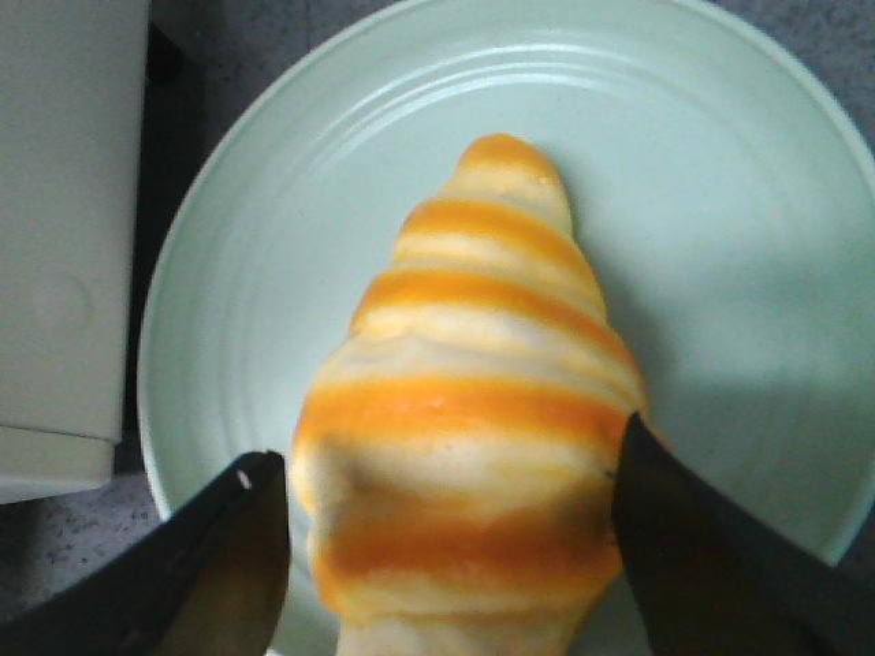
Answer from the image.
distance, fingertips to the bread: 1.4 cm.
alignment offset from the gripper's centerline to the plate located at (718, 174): Right 7.1 cm, then up 4.2 cm.
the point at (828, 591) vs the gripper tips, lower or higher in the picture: Lower.
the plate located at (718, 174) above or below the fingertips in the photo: Above.
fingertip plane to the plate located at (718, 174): 8.1 cm.
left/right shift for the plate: Right 7.1 cm.
